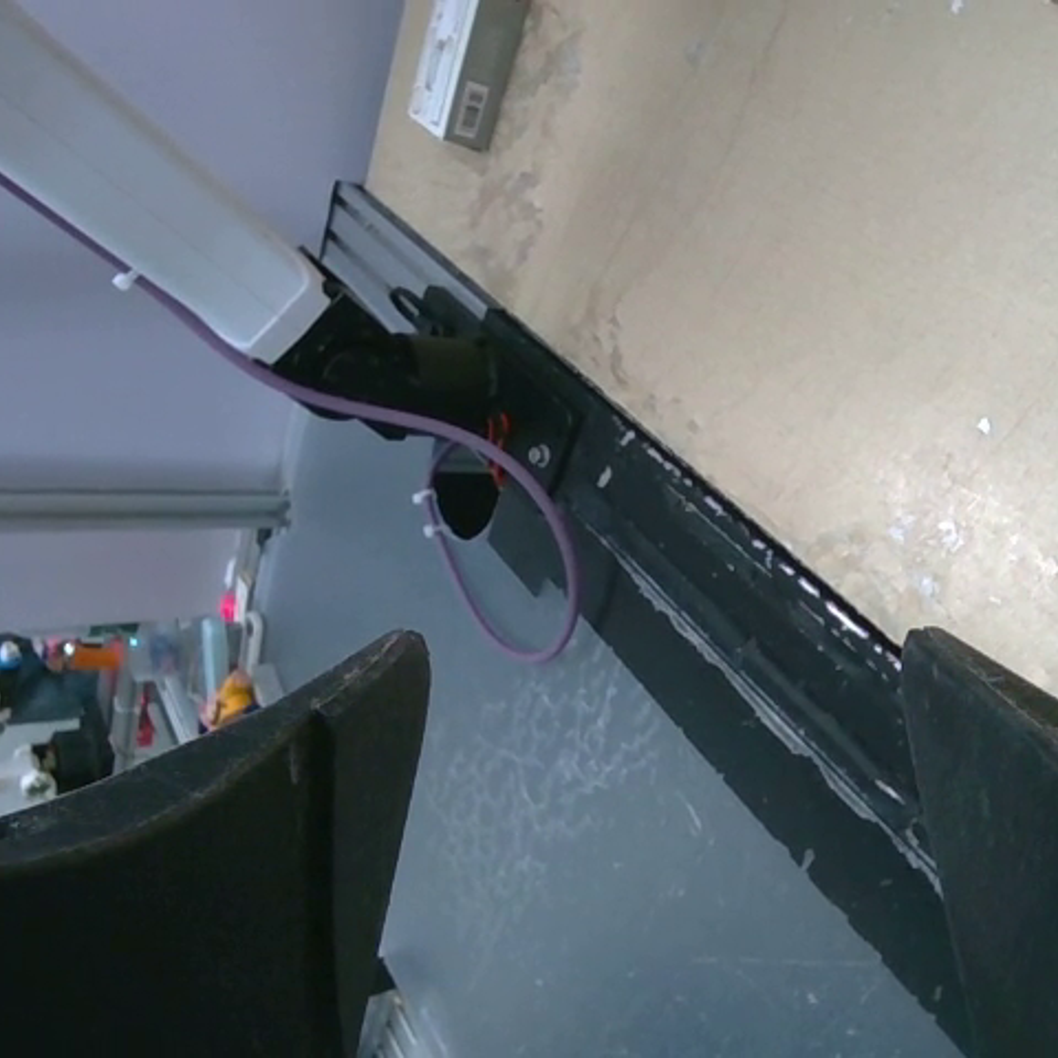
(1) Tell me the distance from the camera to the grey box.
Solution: 22.8in
